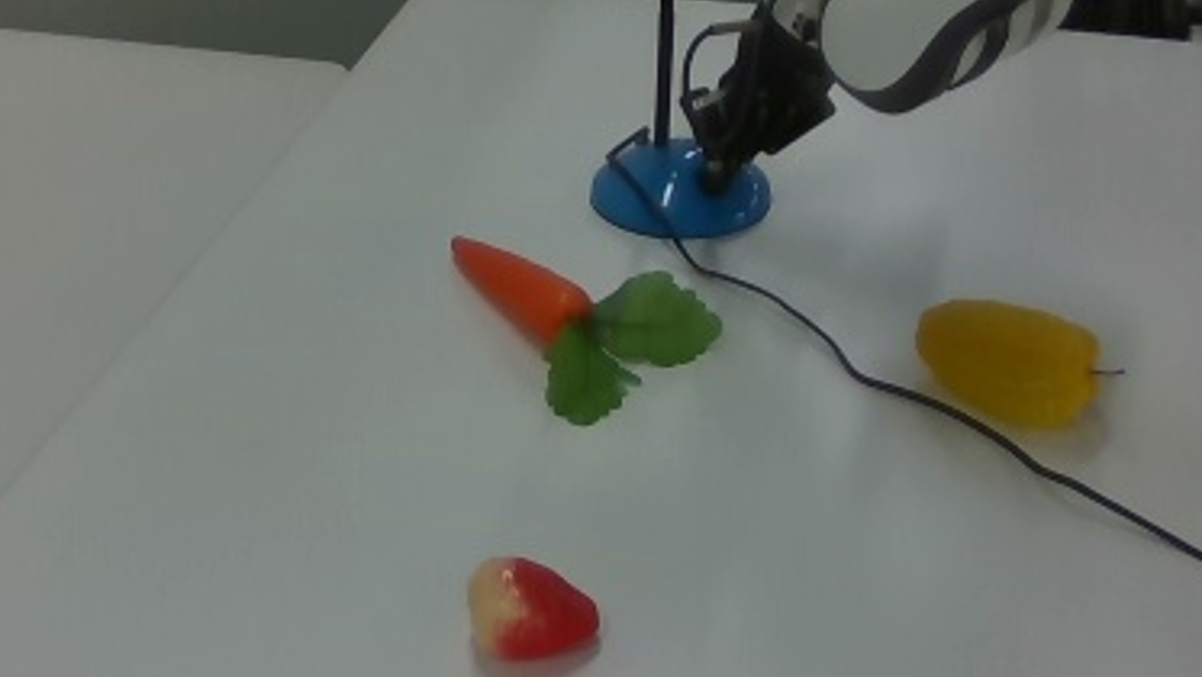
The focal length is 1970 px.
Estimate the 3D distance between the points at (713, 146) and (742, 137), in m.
0.021
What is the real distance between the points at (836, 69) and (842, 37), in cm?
2.4
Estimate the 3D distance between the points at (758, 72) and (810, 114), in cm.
9.3
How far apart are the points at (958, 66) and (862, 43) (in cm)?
5.7
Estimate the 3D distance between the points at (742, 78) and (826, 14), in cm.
18.8
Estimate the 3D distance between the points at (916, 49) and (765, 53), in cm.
20.7
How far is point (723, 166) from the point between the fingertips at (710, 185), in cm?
3.3
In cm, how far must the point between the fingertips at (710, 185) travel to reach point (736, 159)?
4.5
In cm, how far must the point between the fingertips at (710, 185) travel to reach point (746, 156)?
4.7
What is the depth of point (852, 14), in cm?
115.1
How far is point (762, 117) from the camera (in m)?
1.384
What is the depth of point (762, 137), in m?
1.416
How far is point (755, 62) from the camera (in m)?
1.342
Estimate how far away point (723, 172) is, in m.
1.445
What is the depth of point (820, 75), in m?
1.333
